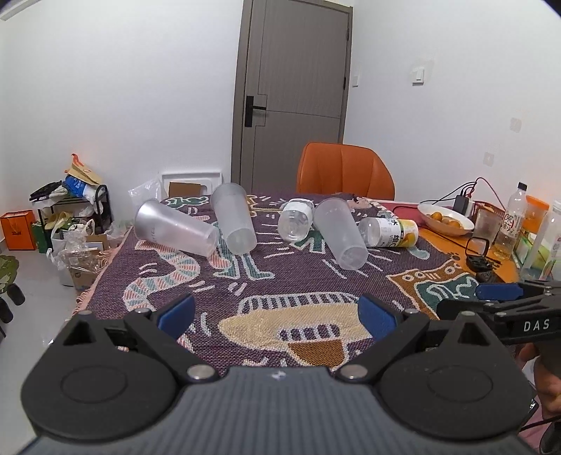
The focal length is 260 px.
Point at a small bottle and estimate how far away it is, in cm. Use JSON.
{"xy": [296, 219], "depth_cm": 50.7}
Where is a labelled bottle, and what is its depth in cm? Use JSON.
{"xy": [392, 233], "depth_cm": 50.0}
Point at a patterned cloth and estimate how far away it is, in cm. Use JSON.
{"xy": [297, 280], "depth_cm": 41.1}
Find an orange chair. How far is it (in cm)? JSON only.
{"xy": [345, 172], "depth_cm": 111.4}
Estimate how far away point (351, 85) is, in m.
1.761
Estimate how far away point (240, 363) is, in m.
0.258
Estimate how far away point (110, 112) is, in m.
1.461
